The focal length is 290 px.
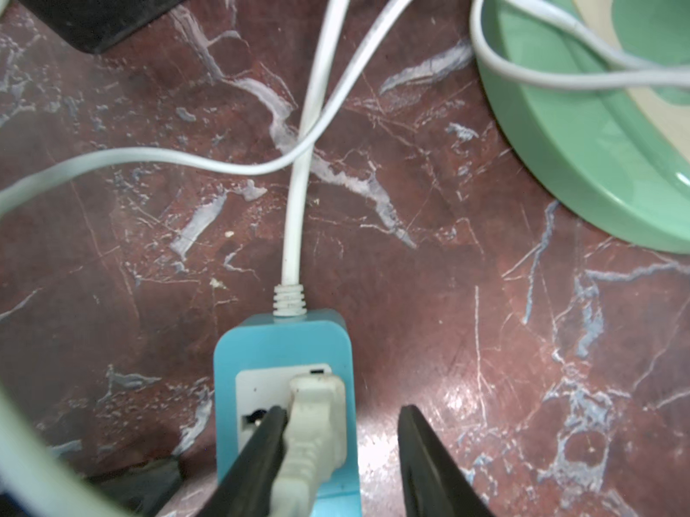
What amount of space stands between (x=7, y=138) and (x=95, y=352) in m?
0.101

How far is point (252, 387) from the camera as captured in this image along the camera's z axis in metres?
0.102

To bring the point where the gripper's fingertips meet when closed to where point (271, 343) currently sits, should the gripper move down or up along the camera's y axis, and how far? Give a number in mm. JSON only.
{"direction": "up", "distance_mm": 22}

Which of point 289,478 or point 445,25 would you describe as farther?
point 445,25

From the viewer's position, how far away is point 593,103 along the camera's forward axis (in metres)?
0.123

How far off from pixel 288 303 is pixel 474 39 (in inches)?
5.40

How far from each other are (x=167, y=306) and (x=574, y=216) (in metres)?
0.200

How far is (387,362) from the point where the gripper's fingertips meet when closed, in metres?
0.045

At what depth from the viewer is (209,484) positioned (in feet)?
0.421

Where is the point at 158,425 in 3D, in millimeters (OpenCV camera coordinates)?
(-83, 69, 129)

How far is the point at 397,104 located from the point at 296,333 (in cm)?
11.3

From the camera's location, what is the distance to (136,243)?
0.435ft

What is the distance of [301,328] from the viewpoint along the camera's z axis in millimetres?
105

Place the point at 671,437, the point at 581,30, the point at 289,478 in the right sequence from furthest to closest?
the point at 671,437 → the point at 581,30 → the point at 289,478

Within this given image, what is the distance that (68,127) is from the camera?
0.134 meters

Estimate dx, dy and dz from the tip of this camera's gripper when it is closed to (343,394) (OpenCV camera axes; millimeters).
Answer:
(-1, -7, 3)

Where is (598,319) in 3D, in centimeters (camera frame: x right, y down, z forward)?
(12.4, 2.8, 14.3)

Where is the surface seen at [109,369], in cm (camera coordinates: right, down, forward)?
(-10.5, 4.6, 12.9)

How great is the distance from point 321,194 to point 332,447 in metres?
0.097

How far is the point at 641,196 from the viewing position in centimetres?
12.4

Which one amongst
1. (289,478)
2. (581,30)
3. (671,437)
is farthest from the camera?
(671,437)

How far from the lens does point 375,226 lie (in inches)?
5.49

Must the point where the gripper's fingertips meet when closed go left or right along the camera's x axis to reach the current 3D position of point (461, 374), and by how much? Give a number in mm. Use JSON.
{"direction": "right", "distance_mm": 55}

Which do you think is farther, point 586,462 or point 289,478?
point 586,462

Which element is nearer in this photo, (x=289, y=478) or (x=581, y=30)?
(x=289, y=478)

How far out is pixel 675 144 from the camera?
121mm

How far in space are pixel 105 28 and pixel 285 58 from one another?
77mm
